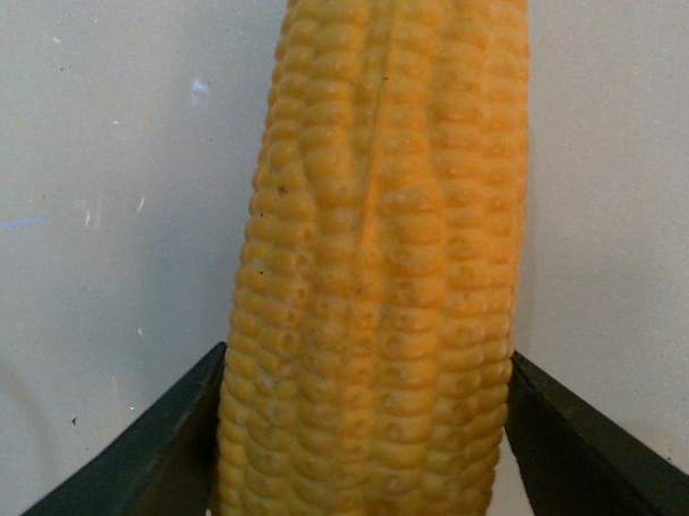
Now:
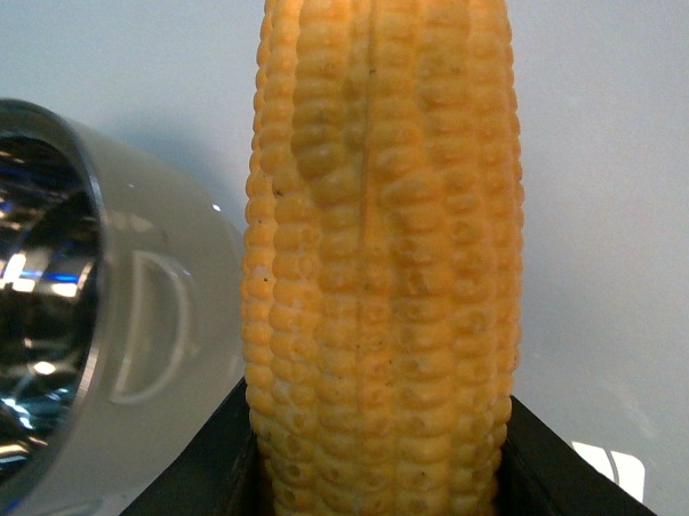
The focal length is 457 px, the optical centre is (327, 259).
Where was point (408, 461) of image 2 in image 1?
moved
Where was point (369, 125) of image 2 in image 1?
moved
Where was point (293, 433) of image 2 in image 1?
moved
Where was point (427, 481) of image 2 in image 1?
moved
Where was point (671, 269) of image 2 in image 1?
out of view
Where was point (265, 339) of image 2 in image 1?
moved
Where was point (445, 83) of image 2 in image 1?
moved
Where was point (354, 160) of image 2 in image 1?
moved
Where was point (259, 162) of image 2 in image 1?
moved
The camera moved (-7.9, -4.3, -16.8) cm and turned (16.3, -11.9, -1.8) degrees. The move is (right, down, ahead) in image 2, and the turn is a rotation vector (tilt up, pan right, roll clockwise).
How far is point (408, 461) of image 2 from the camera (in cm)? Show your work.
Match in image 1: it moved, so can't triangulate
Depth ~ 6.2 cm
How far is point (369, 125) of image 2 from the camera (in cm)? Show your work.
Match in image 1: it moved, so can't triangulate
Depth ~ 6.2 cm
